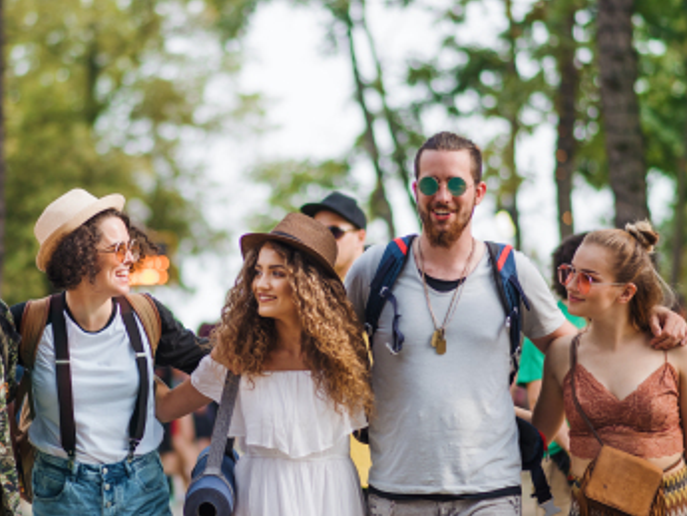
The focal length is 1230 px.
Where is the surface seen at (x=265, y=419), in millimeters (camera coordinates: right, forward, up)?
(-263, 4129, -545)

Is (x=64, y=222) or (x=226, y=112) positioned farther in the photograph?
(x=226, y=112)

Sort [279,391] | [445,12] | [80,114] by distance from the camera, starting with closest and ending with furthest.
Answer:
[279,391] → [445,12] → [80,114]

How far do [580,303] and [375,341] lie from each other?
2.49 feet

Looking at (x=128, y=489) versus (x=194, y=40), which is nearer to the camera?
(x=128, y=489)

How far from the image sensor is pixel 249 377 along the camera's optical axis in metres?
4.21

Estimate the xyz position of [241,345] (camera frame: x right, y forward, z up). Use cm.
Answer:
(-35, 419, -30)

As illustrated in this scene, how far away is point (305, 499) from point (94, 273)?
1.11 m

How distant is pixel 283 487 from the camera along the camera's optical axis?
4072 mm

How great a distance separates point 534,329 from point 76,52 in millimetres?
25646

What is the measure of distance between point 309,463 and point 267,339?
0.45m

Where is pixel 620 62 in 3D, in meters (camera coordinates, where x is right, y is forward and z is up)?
(2.28, 10.33, 1.61)

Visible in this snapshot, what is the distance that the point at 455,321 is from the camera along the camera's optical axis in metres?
4.35

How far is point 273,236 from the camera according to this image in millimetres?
4285

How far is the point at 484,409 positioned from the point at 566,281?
0.58 m

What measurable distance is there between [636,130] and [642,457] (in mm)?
6364

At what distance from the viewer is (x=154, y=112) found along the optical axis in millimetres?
29661

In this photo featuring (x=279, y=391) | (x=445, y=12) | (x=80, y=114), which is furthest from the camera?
(x=80, y=114)

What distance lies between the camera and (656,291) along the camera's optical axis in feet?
14.8

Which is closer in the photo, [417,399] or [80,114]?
[417,399]

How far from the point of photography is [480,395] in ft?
14.1

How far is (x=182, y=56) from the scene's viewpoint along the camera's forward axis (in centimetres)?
3032

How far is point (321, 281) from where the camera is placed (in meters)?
4.27
